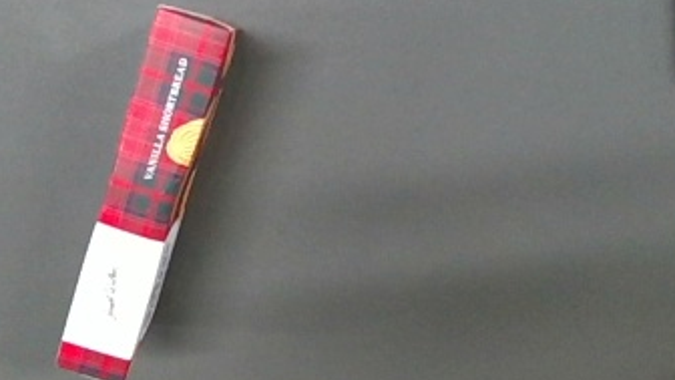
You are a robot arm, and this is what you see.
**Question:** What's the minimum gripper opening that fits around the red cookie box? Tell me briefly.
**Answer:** Close to 4.3 cm.

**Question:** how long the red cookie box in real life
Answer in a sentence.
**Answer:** It's 20.9 cm long.

